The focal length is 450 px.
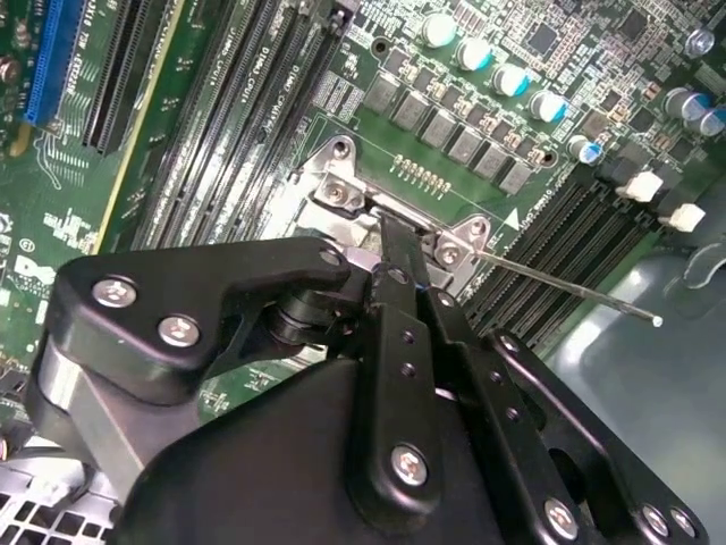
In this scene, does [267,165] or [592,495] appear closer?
[592,495]

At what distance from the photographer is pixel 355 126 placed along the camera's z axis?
0.145m

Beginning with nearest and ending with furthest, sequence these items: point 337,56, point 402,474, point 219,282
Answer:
point 402,474 → point 219,282 → point 337,56

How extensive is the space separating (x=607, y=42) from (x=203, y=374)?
146 millimetres

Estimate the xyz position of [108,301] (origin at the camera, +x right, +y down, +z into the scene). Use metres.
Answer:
(-0.038, 0.005, 0.067)

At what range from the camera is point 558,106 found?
0.135m

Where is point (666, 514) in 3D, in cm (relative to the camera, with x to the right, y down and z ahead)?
(5.6, 4.5, 8.2)

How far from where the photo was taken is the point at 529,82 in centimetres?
13.9

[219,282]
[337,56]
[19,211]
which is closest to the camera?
[219,282]

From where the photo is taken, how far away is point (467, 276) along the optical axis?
0.171m

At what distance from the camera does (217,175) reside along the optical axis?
0.494 feet

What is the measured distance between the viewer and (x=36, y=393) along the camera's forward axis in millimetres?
75

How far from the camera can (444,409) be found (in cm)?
8.9

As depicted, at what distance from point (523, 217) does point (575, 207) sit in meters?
0.018

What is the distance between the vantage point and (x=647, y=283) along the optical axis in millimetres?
170

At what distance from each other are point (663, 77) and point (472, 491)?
0.141m

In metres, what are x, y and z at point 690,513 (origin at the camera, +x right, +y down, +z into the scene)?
(0.064, 0.047, 0.086)

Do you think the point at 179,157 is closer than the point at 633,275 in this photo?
Yes

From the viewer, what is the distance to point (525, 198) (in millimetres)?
158

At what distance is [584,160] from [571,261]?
1.66 inches

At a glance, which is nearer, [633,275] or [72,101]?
[72,101]

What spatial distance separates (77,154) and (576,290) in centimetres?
18.7

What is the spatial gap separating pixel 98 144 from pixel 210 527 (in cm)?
12.8
